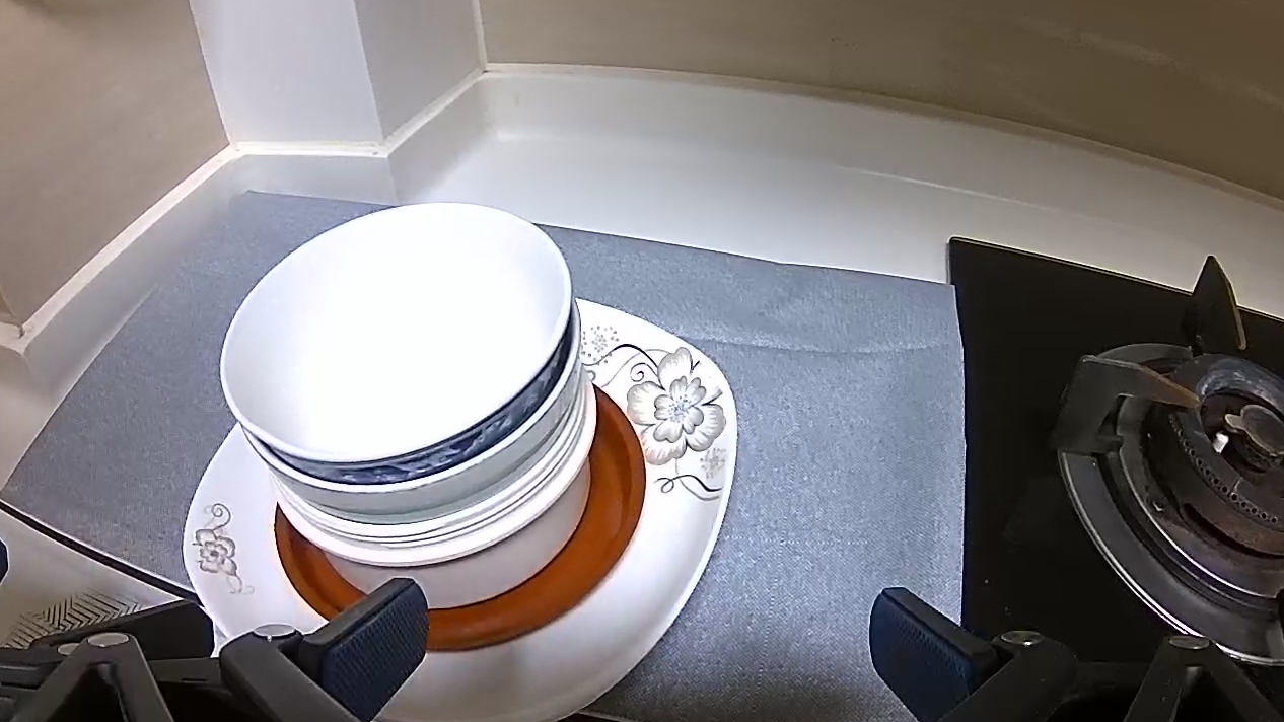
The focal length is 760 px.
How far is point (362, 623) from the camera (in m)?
0.110
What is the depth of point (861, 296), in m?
0.398
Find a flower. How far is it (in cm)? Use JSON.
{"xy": [676, 418], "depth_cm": 30.5}
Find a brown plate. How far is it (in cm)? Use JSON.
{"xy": [558, 587], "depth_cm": 25.8}
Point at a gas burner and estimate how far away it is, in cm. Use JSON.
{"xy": [1206, 478], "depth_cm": 26.4}
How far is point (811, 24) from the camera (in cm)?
46.4
